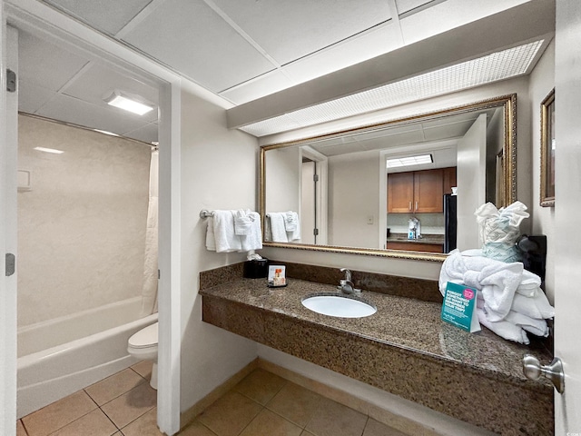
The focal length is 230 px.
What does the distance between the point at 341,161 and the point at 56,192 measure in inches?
100

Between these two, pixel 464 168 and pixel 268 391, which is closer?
pixel 464 168

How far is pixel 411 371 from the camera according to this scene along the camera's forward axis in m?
0.86

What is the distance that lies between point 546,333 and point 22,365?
9.02 feet

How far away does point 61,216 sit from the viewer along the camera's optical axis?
2.14m

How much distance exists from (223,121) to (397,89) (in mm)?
1140

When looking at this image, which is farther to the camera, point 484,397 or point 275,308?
point 275,308

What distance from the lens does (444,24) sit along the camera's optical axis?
1.00m

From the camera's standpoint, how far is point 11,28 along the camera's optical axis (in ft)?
3.07

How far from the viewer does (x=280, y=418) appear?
148 cm

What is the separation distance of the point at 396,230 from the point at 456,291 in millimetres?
505

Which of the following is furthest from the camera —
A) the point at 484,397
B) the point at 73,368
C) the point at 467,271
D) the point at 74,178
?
the point at 74,178

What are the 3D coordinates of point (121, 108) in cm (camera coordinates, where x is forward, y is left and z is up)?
(175, 128, 83)

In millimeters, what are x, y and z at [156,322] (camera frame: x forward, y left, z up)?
(2113, 1222, -957)

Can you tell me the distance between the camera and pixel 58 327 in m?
2.11

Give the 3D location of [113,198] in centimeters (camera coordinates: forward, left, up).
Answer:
(247, 189, 21)

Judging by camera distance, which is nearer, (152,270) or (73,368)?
(73,368)

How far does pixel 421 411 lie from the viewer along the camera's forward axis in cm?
133

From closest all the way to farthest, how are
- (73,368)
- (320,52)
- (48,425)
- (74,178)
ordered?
(320,52), (48,425), (73,368), (74,178)

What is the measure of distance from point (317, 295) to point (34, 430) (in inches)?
72.9

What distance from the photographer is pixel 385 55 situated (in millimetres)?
1146

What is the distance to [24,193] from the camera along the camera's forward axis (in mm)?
1960

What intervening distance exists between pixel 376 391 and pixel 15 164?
2212 mm
